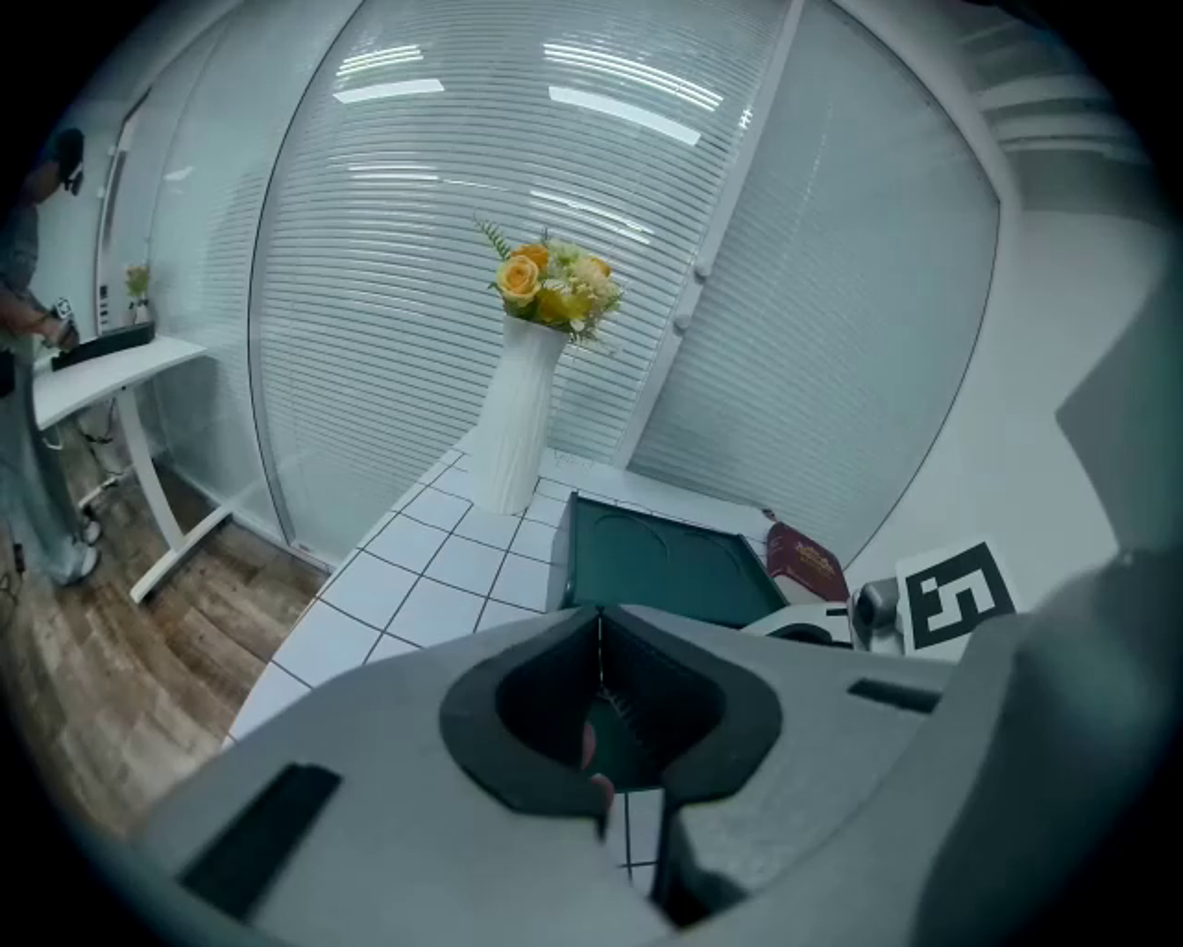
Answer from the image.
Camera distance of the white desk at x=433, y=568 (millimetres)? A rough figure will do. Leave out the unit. 249
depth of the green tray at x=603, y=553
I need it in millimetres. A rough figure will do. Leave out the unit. 258
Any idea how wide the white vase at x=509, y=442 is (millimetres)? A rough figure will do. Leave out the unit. 78
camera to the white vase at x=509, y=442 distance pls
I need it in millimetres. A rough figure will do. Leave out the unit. 315
